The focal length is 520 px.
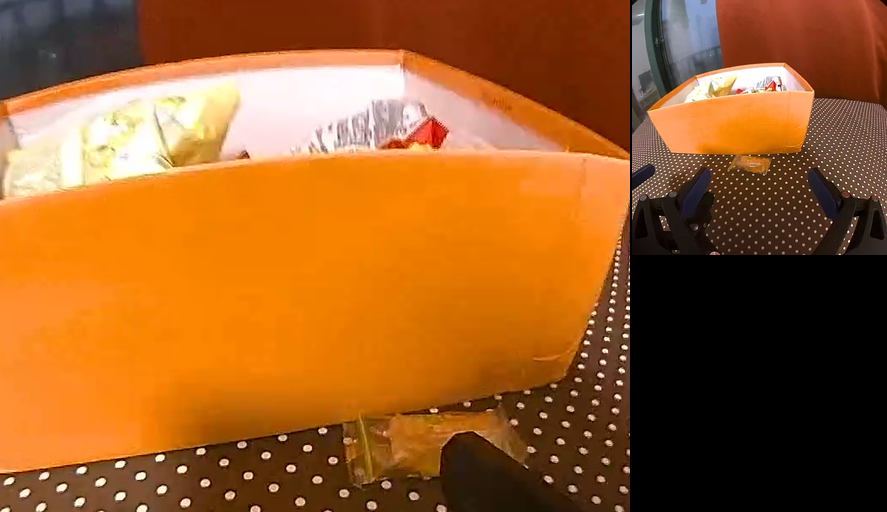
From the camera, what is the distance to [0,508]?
160 millimetres

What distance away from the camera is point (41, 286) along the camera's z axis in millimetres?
139

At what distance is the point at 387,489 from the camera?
0.589ft

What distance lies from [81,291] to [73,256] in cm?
1.2

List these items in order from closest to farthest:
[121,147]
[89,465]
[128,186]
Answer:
[128,186] < [89,465] < [121,147]

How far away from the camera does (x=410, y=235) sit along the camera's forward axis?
164mm

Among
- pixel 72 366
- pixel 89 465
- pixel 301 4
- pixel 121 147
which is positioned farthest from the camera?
pixel 301 4

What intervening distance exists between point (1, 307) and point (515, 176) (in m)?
0.167

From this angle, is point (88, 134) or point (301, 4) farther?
point (301, 4)

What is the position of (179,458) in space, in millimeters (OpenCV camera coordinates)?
(-53, 78, 188)

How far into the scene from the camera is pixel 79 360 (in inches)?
6.14

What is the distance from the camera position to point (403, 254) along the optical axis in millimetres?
167

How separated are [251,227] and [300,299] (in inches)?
1.22

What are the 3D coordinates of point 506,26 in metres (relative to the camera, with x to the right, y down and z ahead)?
(0.157, -0.194, 0.379)

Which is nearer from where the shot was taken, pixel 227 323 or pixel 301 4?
pixel 227 323

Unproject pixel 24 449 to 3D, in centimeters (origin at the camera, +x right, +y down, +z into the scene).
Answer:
(-11.2, 7.0, 16.9)

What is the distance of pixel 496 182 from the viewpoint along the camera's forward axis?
0.528ft

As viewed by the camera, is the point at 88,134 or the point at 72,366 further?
the point at 88,134

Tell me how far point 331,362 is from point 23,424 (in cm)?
11.7

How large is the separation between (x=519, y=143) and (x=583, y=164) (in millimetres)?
91

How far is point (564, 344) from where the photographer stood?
21.5 centimetres

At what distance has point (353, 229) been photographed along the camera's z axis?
15.7cm

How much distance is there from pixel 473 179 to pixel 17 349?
0.155m
